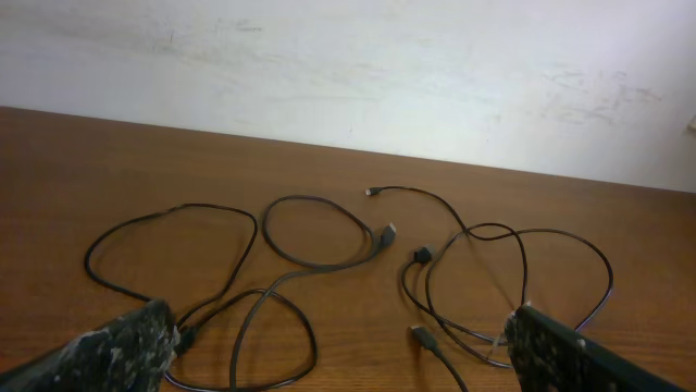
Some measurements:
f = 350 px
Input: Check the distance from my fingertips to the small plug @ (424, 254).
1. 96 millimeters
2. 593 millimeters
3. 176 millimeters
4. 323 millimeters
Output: 4. 323 millimeters
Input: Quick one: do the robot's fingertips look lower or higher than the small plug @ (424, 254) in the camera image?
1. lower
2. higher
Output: 1. lower
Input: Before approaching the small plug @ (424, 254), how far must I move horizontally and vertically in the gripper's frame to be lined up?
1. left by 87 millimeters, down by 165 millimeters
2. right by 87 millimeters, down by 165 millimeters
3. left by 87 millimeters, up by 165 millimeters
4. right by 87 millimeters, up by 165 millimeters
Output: 2. right by 87 millimeters, down by 165 millimeters
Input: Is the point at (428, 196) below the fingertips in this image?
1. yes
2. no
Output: 2. no
